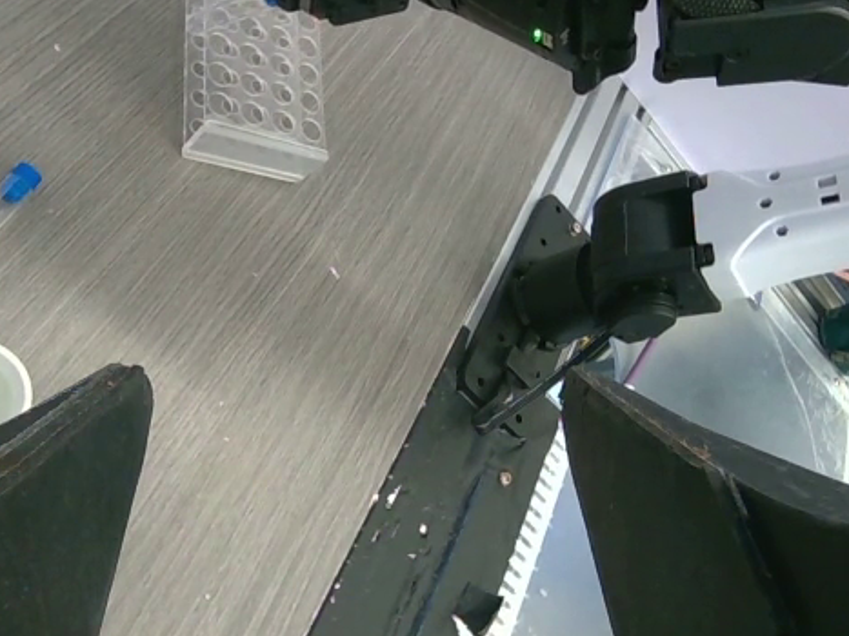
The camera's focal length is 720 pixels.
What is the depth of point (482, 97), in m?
0.572
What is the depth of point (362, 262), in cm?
45.2
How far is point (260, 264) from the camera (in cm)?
40.7
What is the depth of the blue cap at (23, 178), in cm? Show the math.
Physical span ~ 2.0 cm
Edges: (4, 198), (34, 167)
Apparent span = sqrt((34 - 4)**2 + (198 - 167)**2) = 43 px
Depth = focal length * physical span / apparent span = 720 * 2.0 / 43 = 33.5 cm
